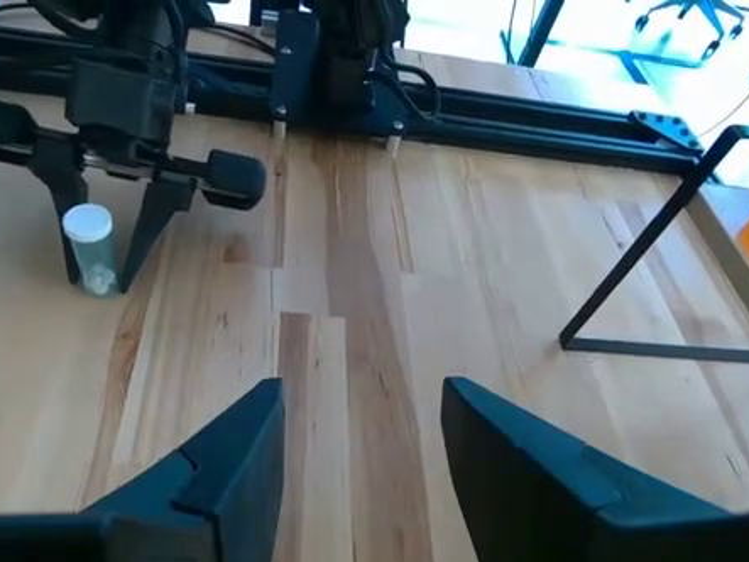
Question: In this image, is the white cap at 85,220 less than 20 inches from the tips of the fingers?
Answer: yes

